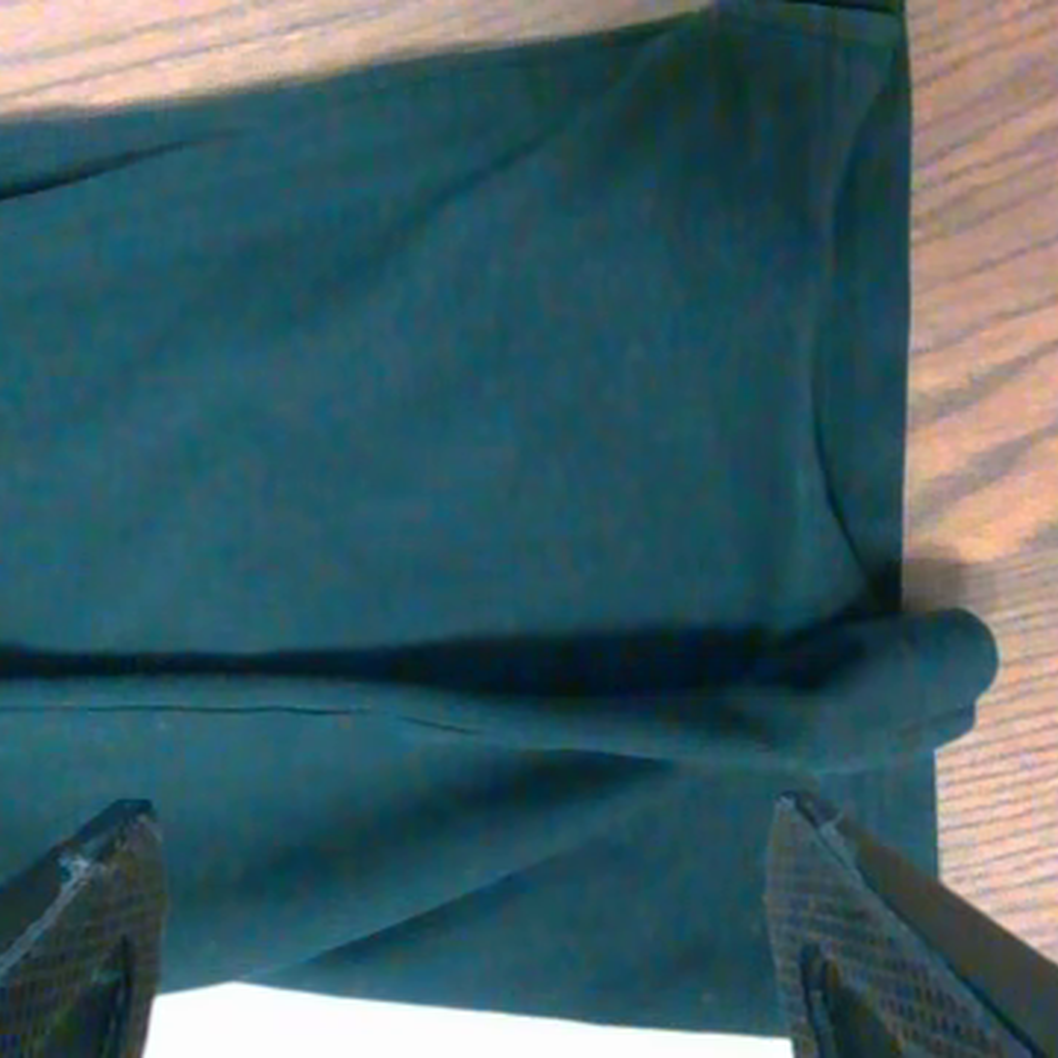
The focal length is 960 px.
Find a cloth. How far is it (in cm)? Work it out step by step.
Position in the image: (263, 383)
Edges: (261, 92), (261, 983)
Span in pixels = 983 - 92 = 891 px
True span ~ 26.7 cm
Depth = focal length * true span / span in pixels = 960 * 26.7 / 891 = 28.8 cm
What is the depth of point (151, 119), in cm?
29.0
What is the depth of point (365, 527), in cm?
28.1
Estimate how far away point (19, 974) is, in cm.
6.5
